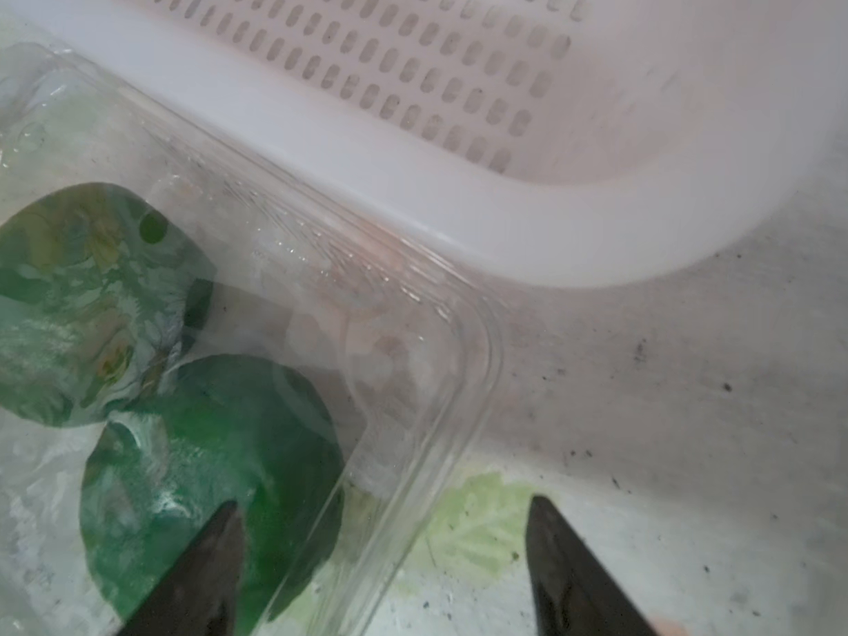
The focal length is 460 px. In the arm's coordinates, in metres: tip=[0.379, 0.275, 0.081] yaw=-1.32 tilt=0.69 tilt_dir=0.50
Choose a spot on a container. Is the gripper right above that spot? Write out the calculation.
Container: at (332, 297)
Going straight down, the gripper lands at: (425, 450)
Offset right in the image ≈ -0.036 m
Offset up in the image ≈ 0.050 m
Image right, in the arm's axes = (cos(yaw), sin(yaw)) = (cos(-1.32), sin(-1.32)) = (0.248, -0.969)
Image up, in the arm's axes = (-sin(yaw), cos(yaw)) = (0.969, 0.248)
Move = offset right * image right + offset up * image up = -0.036 * (0.248, -0.969) + 0.050 * (0.969, 0.248) = (0.040, 0.047) m
Goal = tip + move = (0.379, 0.275) + (0.040, 0.047) = (0.419, 0.322) m
Distance to move = sqrt(0.040^2 + 0.047^2) = 0.062 m
Lined up (within 0.02 m)? 0.062 >= 0.02, so no
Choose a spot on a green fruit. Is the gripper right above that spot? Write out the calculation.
Green fruit: at (83, 303)
Going straight down, the gripper lands at: (425, 450)
Offset right in the image ≈ -0.100 m
Offset up in the image ≈ 0.044 m
Image right, in the arm's axes = (cos(yaw), sin(yaw)) = (cos(-1.32), sin(-1.32)) = (0.248, -0.969)
Image up, in the arm's axes = (-sin(yaw), cos(yaw)) = (0.969, 0.248)
Move = offset right * image right + offset up * image up = -0.100 * (0.248, -0.969) + 0.044 * (0.969, 0.248) = (0.018, 0.108) m
Goal = tip + move = (0.379, 0.275) + (0.018, 0.108) = (0.397, 0.383) m
Distance to move = sqrt(0.018^2 + 0.108^2) = 0.109 m
Lined up (within 0.02 m)? 0.109 >= 0.02, so no
